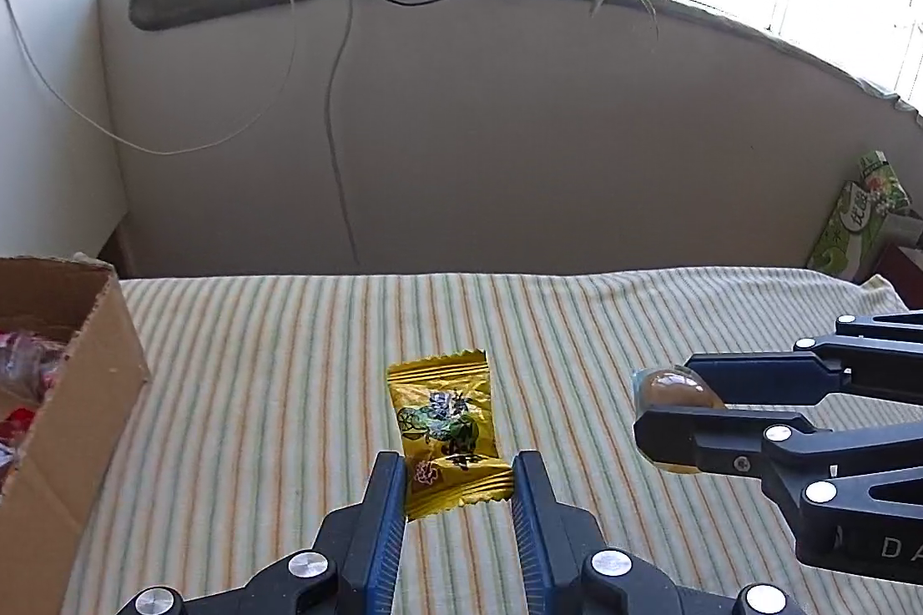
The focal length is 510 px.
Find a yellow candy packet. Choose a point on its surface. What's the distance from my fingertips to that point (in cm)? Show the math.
Where the fingertips would meet: at (458, 469), depth ≈ 13.1 cm
Yellow candy packet: at (445, 422), depth ≈ 12.6 cm
Forward = object depth − fingertip depth = 12.6 − 13.1 = -0.5 cm
Right of the fingertips ≈ -0.3 cm
Down from the fingertips ≈ -1.3 cm
Straight-line distance = √(forward² + right² + down²) = √((-0.5)² + (-0.3)² + (-1.3)²) = 1.4 cm
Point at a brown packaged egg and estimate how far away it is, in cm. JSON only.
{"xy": [673, 387], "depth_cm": 15.8}
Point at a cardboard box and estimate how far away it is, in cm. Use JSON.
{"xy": [84, 414], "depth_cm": 16.4}
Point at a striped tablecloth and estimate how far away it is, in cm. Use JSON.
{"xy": [269, 365], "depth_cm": 24.5}
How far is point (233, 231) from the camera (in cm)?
62.9
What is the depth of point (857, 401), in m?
0.27
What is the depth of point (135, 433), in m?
0.20
